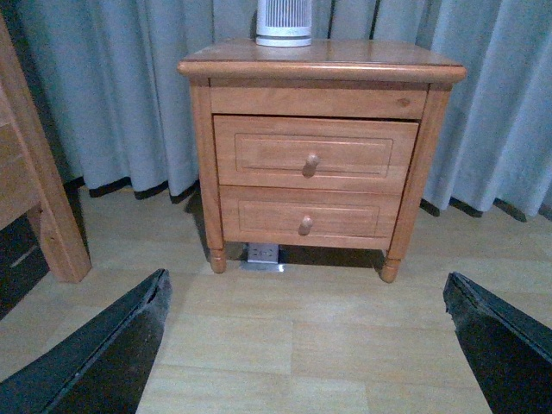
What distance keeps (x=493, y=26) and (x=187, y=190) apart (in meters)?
0.960

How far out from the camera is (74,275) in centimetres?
78.5

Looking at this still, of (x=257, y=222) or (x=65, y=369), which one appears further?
(x=257, y=222)

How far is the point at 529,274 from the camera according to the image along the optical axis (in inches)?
33.31

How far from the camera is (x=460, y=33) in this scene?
0.768 meters

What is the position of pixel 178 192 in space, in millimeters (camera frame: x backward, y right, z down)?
(-1055, -296, -59)

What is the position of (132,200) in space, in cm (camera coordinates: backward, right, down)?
(-114.5, -47.8, -3.8)

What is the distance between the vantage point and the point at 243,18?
2.551ft

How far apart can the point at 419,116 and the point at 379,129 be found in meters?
0.066

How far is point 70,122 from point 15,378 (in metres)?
1.034

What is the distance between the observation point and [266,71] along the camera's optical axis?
1.750 feet

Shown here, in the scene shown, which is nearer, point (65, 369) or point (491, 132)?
point (65, 369)

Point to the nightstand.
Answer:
(319, 72)

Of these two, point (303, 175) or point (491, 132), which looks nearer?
point (303, 175)

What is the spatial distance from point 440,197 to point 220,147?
696 mm

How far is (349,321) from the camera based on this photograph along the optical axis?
0.725m

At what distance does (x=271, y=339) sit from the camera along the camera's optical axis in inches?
27.06

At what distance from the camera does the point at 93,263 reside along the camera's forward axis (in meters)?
0.872
